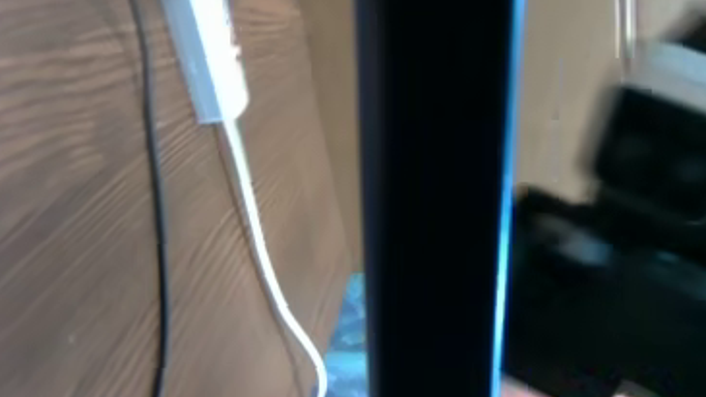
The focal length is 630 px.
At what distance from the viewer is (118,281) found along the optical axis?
0.39 m

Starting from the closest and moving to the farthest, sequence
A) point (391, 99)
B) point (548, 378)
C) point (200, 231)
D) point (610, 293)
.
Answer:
point (391, 99) < point (610, 293) < point (548, 378) < point (200, 231)

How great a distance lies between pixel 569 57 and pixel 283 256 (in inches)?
18.87

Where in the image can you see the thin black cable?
[157, 223]

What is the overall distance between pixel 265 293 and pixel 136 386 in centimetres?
23.4

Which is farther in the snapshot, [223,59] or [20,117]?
[223,59]

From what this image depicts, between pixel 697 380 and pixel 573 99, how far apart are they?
28.76 inches

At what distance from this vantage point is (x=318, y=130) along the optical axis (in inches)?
35.67

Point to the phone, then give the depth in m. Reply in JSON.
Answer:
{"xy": [436, 163], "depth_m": 0.047}

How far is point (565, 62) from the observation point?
33.44 inches

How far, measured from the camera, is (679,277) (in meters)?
0.19

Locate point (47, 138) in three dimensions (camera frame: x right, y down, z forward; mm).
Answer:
(-157, -31, 351)

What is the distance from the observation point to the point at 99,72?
40.3 centimetres

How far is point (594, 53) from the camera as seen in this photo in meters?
0.84

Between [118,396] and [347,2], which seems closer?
[118,396]

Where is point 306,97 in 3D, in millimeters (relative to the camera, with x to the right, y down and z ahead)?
(-58, -133, 857)

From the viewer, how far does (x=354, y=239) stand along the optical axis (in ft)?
3.36

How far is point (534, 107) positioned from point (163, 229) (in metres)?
0.60

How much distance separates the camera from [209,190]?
1.747 ft
